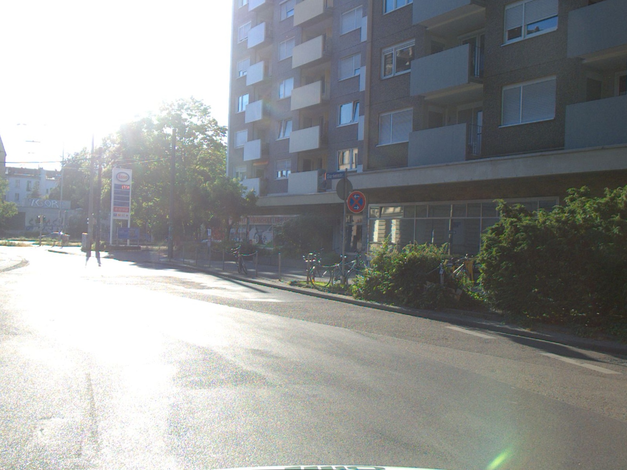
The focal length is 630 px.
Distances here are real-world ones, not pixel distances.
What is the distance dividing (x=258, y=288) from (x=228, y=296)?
335 centimetres

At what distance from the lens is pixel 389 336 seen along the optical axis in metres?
10.2

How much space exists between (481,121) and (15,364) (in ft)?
64.4

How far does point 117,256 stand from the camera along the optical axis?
45763mm

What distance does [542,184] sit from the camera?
21.1 metres

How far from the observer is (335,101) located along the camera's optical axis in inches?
1587

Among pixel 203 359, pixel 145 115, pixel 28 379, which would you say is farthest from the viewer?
pixel 145 115

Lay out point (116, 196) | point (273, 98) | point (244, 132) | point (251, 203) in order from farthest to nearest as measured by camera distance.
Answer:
1. point (116, 196)
2. point (244, 132)
3. point (273, 98)
4. point (251, 203)

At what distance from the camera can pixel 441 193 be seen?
24.9m

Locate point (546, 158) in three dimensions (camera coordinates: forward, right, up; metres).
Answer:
(19.20, 7.03, 2.21)

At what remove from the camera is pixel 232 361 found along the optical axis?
7.71 metres

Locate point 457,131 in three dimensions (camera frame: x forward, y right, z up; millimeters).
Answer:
(23387, 5274, 3651)

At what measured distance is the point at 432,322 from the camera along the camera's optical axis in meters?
12.4

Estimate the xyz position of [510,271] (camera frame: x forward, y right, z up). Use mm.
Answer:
(12198, 3771, -655)

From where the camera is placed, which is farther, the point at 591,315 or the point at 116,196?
the point at 116,196

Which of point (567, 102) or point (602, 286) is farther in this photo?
point (567, 102)

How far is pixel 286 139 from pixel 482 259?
33.6 metres

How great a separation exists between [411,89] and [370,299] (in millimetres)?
11933

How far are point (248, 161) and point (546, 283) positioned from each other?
3968 cm

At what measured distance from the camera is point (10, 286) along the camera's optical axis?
1686 centimetres

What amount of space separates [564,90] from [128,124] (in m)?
54.6

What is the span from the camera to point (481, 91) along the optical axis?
2427 centimetres
